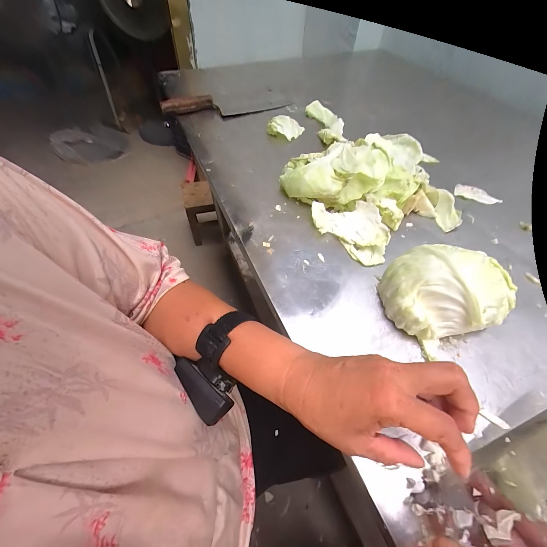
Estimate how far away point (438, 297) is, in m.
0.239
